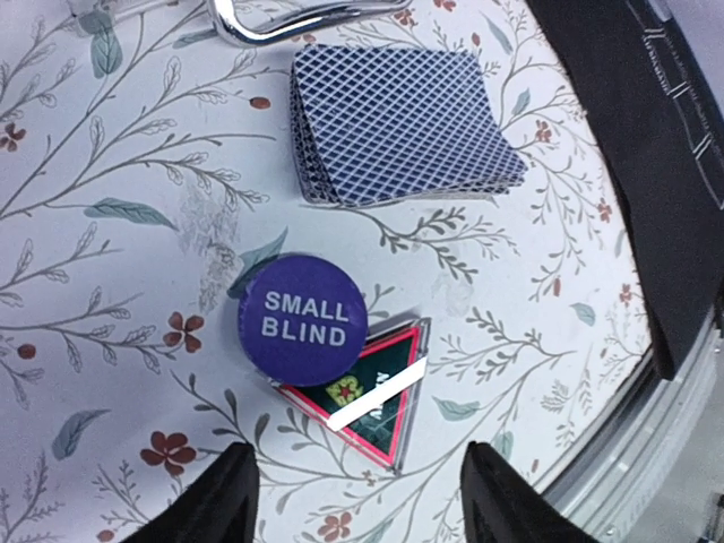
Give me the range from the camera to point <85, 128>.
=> 111 mm
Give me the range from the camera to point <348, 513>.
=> 143 mm
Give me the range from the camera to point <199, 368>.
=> 125 mm
